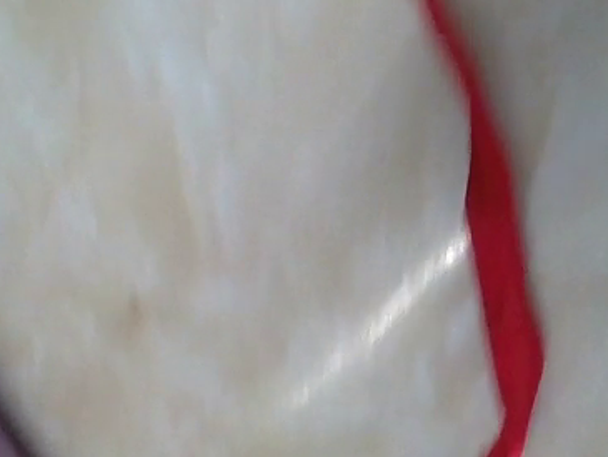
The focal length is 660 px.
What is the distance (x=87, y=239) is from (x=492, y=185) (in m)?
0.14

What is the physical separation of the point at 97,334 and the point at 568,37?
0.19m

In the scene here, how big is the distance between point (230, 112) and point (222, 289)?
5.8 cm

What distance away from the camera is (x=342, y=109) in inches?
7.12

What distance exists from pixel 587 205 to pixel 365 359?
0.255ft

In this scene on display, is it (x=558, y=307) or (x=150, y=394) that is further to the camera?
(x=150, y=394)

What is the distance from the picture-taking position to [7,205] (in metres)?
0.24

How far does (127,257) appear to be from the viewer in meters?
0.23

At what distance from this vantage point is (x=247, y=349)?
0.22 metres

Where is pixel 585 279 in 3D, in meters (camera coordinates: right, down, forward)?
(0.071, 0.013, 0.167)

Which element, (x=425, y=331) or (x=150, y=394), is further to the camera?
(x=150, y=394)

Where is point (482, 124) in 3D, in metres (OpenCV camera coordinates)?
(0.044, -0.026, 0.167)

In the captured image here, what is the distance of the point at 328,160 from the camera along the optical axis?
0.19 metres

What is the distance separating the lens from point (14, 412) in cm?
28.3

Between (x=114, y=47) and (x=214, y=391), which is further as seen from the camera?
(x=214, y=391)

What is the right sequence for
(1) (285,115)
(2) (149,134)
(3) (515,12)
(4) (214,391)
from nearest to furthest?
(3) (515,12) < (1) (285,115) < (2) (149,134) < (4) (214,391)

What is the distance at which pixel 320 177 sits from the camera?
0.19 m

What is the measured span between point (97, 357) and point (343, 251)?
0.382ft

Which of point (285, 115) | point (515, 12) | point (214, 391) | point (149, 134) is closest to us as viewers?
point (515, 12)

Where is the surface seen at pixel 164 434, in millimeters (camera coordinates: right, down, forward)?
(-54, 80, 247)

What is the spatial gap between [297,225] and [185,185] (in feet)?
0.13

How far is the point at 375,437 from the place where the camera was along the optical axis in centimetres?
20.8

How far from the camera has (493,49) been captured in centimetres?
16.1
